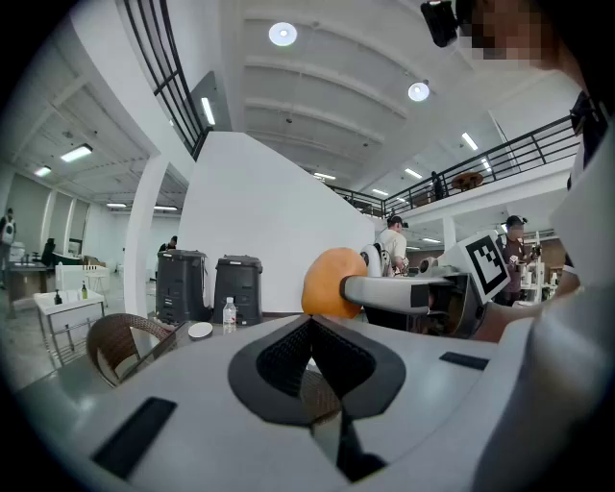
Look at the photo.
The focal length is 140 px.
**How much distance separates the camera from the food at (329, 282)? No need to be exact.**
13 cm

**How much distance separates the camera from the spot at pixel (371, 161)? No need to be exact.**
547 cm

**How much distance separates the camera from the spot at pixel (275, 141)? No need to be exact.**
501 cm

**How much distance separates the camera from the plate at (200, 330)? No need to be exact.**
59 cm

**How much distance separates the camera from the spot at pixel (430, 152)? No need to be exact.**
394 cm

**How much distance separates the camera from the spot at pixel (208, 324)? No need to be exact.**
66 cm

